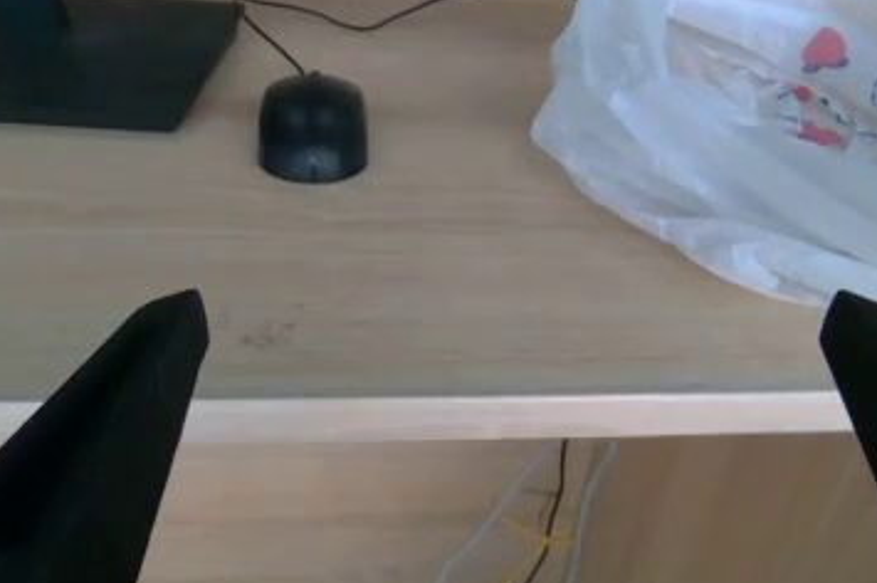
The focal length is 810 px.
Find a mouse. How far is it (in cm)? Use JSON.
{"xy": [310, 112], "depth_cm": 37.3}
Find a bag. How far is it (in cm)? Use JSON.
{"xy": [848, 114], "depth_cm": 47.6}
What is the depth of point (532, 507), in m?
0.975
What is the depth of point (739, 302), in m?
0.313
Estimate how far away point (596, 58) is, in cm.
35.3
